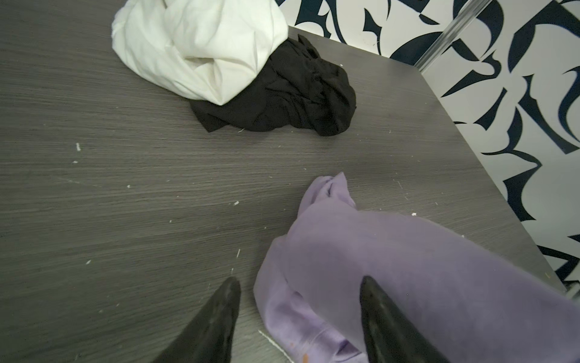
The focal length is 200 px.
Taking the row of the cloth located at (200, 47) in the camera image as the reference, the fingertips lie below it.
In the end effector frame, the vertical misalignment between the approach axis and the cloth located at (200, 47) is 10.7 centimetres up.
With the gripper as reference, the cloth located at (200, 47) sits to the left.
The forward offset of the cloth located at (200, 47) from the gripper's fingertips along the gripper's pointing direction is 23.6 centimetres.
